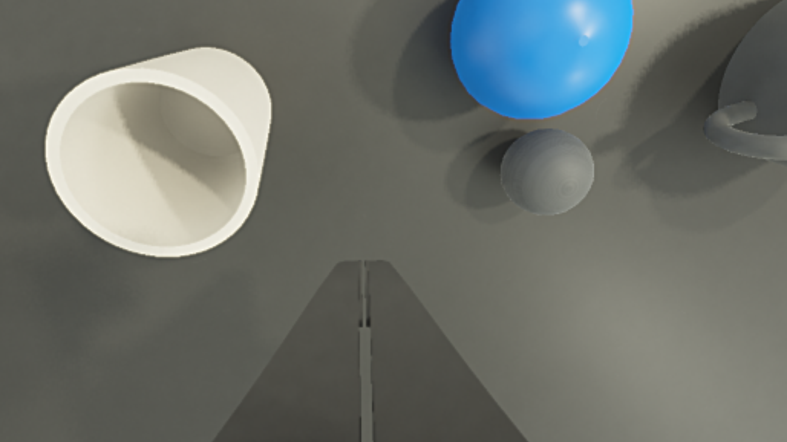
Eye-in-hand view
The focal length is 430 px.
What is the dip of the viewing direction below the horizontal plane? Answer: Roughly 61 deg
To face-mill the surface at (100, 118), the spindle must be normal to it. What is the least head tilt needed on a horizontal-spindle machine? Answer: Roughly 1 deg
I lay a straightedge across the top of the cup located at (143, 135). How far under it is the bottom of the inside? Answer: Roughly 84 millimetres
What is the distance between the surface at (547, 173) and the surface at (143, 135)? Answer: Roughly 174 millimetres
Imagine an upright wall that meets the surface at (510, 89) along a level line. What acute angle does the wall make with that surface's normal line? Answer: Roughly 50 deg
